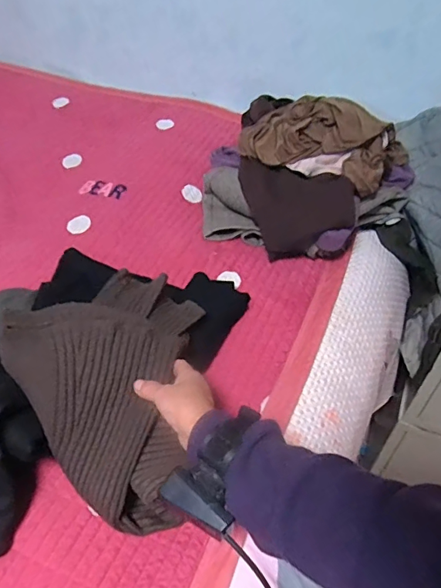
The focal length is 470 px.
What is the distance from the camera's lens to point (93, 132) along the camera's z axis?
105.0 centimetres

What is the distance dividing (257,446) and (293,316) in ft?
1.080

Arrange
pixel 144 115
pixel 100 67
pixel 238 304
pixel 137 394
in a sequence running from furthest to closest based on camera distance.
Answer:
pixel 100 67
pixel 144 115
pixel 238 304
pixel 137 394

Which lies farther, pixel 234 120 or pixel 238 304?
pixel 234 120

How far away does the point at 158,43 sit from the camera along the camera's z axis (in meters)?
1.149

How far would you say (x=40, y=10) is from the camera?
1194mm

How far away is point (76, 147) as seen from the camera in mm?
1015

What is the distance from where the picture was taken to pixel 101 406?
19.83 inches

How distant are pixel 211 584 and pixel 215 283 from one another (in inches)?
15.51

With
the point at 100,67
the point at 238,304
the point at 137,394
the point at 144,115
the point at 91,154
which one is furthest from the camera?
the point at 100,67

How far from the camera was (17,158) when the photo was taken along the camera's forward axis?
1.009 meters

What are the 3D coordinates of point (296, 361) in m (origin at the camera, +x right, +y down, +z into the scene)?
(0.106, 0.093, 0.651)

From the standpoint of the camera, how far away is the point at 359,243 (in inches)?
33.58

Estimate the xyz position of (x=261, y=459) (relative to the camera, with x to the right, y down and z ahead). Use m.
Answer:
(0.033, 0.136, 0.384)

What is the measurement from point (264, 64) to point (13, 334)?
2.884ft

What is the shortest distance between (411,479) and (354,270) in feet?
1.860

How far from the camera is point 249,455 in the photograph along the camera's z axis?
0.392 meters

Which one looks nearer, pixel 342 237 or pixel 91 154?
pixel 342 237

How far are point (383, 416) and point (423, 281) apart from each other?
2.101 feet

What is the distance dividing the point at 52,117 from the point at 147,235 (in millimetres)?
487

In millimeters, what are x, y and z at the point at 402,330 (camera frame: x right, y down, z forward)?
(330, 67, 854)

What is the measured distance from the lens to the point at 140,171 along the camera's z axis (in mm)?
922

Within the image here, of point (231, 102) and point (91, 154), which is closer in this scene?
point (91, 154)
